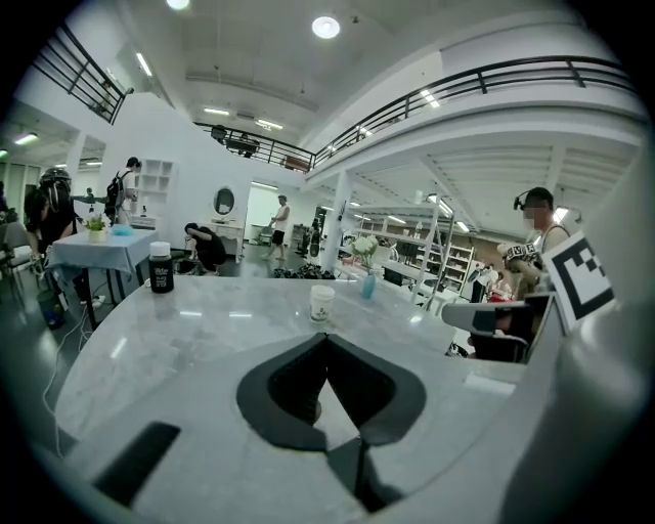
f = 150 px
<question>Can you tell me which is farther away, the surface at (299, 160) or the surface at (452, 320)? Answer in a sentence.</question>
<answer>It would be the surface at (299, 160).</answer>
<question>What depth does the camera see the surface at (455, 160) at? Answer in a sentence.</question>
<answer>The surface at (455, 160) sits about 1.89 m away.</answer>
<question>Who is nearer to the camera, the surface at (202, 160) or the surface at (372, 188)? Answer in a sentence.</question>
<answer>The surface at (202, 160) is nearer the lens.</answer>
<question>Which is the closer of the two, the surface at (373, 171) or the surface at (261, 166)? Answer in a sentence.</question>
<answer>The surface at (373, 171) is closer to the camera.</answer>
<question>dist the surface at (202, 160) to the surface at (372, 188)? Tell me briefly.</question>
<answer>roughly 4.26 m</answer>
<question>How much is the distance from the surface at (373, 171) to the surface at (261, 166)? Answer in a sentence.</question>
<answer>It's about 3.37 m.</answer>
